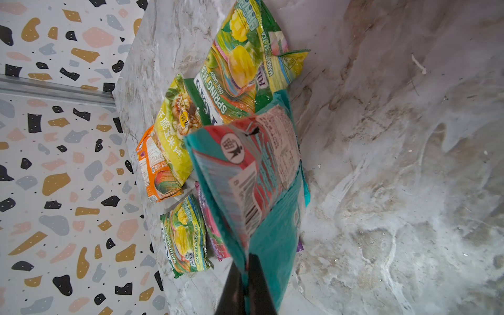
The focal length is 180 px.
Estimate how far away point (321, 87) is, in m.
0.188
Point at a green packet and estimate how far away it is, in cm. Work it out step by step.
Position in the image: (251, 67)
Edge pixels: (202, 99), (279, 27)
Span in pixels = sqrt((279 - 202)**2 + (99 - 27)**2) = 105 px
Physical span ~ 12.5 cm
Depth = focal length * physical span / span in pixels = 180 * 12.5 / 105 = 21.4 cm
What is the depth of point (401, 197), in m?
0.157
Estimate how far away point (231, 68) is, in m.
0.224
